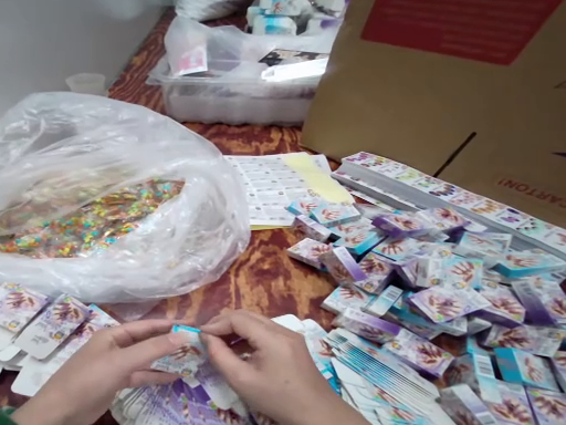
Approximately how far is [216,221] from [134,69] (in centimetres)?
103.8

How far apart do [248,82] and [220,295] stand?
61.3cm

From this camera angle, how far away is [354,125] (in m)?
0.709

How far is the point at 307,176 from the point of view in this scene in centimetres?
69.4

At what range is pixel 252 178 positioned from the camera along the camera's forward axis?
655 millimetres

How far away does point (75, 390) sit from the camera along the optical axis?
0.619 ft

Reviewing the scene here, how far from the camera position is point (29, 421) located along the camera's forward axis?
16.8 cm

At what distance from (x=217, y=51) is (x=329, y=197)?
1.873 ft

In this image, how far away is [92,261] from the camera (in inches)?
14.63

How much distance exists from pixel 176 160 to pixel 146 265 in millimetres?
189

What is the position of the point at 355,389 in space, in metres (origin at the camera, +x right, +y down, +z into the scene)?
(0.068, 0.220, 0.339)

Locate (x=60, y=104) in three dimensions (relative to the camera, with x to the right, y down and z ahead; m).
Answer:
(-0.265, -0.179, 0.391)

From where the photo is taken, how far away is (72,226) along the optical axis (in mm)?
450

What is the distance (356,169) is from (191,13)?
1.524m

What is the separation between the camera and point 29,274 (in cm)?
32.9

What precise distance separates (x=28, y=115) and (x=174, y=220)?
0.245 metres

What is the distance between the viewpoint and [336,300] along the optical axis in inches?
17.99

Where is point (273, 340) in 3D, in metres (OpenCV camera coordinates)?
(-0.005, 0.120, 0.244)
